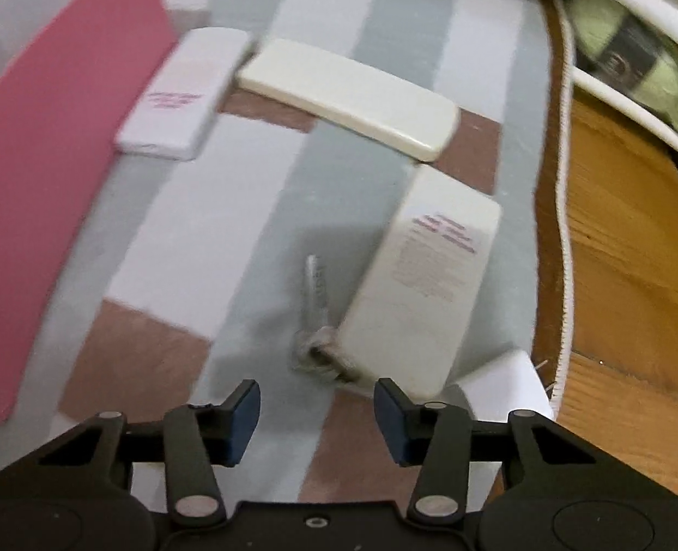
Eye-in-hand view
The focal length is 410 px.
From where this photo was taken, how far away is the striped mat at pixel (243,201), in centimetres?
approximately 21.7 centimetres
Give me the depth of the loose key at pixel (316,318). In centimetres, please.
approximately 19.7 centimetres
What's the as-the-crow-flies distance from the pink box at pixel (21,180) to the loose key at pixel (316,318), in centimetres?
approximately 16.3 centimetres
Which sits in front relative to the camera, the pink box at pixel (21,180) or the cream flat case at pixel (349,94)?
the pink box
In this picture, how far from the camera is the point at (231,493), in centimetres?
approximately 16.2 centimetres
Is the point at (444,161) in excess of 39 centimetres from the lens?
no
